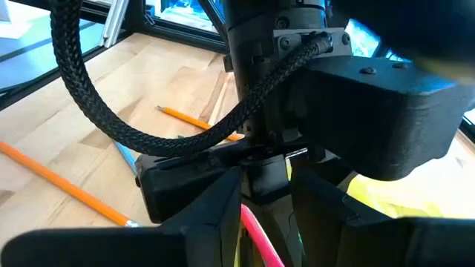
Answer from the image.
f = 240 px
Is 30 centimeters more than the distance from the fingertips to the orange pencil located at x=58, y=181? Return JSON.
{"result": true}

